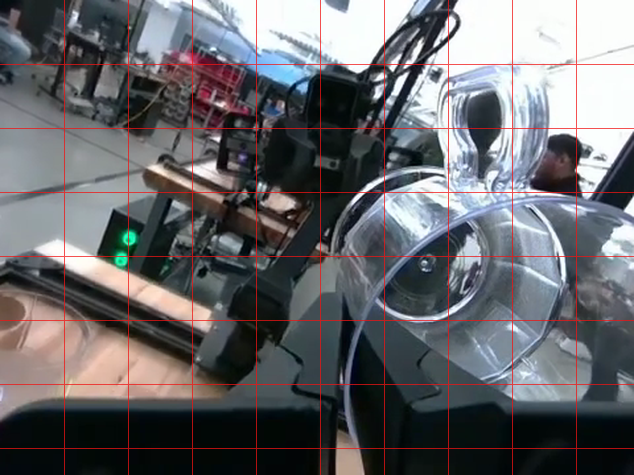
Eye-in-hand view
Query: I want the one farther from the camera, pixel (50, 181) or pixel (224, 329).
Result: Pixel (50, 181)
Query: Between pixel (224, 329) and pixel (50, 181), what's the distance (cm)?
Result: ~329.7 cm
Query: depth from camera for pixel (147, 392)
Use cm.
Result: ~55.6 cm
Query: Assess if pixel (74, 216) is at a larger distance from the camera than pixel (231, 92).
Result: Nope
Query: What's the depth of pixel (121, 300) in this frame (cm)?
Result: ~70.4 cm
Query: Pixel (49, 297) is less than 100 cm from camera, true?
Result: Yep
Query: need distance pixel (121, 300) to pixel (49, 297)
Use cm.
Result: ~10.7 cm
